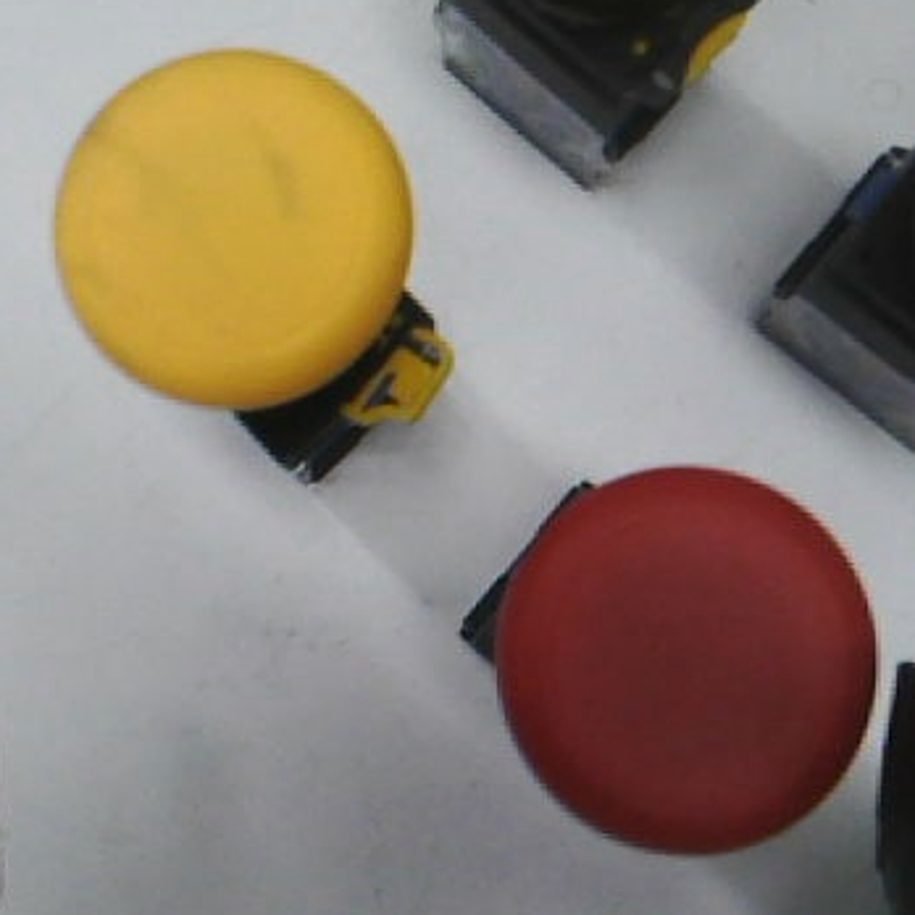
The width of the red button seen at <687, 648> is 3.8 centimetres.
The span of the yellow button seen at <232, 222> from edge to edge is 3.8 centimetres.
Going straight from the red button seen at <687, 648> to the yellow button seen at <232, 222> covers 6.4 centimetres.
